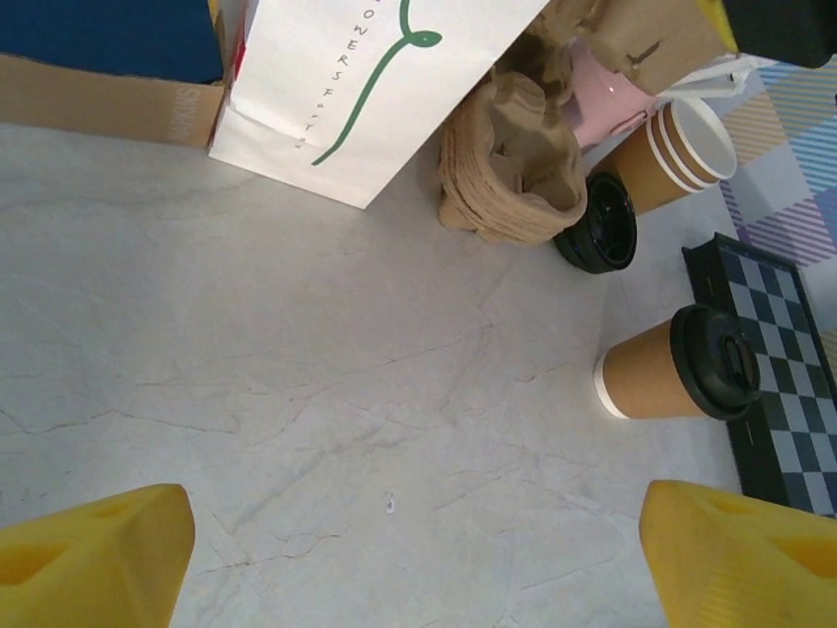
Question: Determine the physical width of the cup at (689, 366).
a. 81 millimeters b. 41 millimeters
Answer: a.

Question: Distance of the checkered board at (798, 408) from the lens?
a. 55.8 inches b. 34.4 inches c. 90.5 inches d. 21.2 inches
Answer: d.

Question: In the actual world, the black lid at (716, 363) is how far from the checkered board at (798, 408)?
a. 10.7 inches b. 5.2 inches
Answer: a.

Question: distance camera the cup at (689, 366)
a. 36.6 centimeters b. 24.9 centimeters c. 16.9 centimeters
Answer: a.

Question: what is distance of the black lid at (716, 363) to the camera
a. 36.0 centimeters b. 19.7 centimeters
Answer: a.

